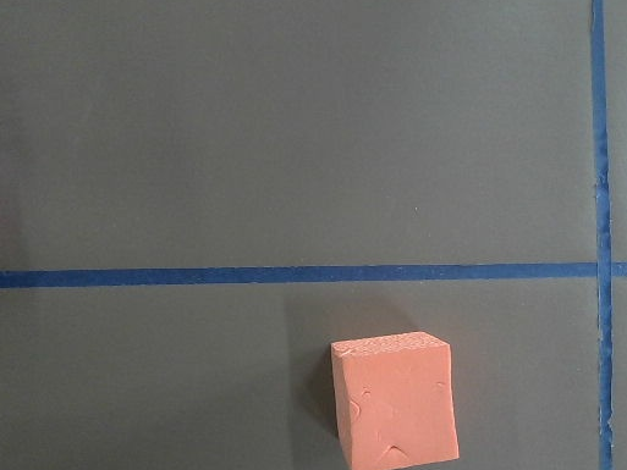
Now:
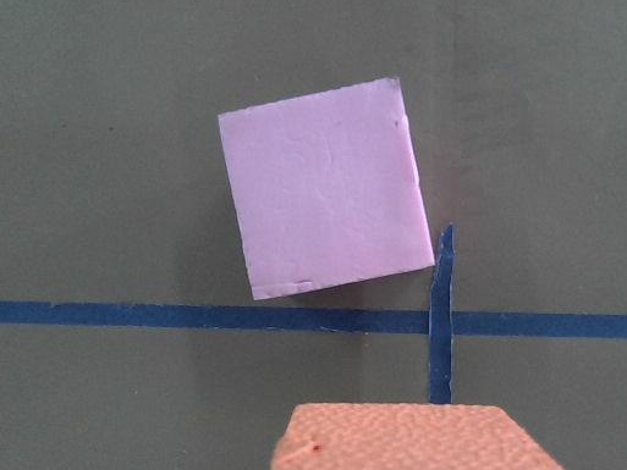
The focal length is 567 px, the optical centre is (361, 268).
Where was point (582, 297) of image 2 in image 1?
[10, 259]
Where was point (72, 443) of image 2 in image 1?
out of view
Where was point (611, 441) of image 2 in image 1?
[34, 357]
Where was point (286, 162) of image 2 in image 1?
out of view
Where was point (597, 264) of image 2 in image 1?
[20, 236]
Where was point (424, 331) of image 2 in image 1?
out of view
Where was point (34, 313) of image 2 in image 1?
out of view
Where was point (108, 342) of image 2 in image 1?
out of view
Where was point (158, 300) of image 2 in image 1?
out of view
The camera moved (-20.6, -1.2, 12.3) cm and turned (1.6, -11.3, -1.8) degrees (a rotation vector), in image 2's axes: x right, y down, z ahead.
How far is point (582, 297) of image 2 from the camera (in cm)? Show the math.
Same point in image 1: (10, 259)
Lens distortion: small
With the camera's turn undone = (10, 259) rotated by (-1.6, 11.3, 1.8) degrees = (150, 267)
Shift in x = 150 - 582 = -432 px
Pixels from centre = 150 - 361 = -211 px
Depth = (focal length * move right - pixels from centre * move ahead) / shift = (567 * (-20.6) - (-211) * 12.3) / (-432) = (-11680.2 - (-2595.3)) / (-432) = -9084.9 / (-432) = 21.0 cm
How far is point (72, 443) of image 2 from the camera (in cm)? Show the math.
Same point in image 1: out of view, so can't triangulate
Depth by eye ~ 21.8 cm
